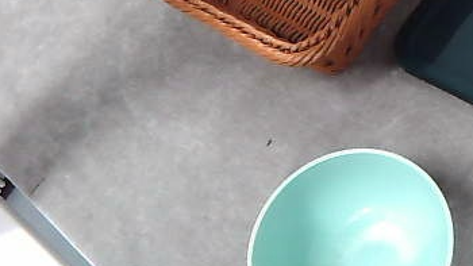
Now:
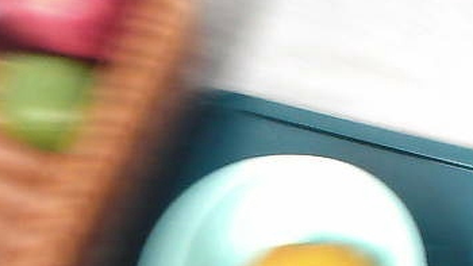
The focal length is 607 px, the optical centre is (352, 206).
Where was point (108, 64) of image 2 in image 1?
out of view
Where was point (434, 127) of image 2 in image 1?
out of view
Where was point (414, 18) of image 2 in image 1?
out of view
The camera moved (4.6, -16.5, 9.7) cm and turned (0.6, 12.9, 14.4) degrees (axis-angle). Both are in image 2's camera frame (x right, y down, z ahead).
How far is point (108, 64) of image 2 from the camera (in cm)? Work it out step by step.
Same point in image 1: out of view, so can't triangulate
Estimated depth ≈ 35.2 cm
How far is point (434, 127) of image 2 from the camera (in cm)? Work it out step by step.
Same point in image 1: out of view, so can't triangulate
Estimated depth ≈ 34.0 cm
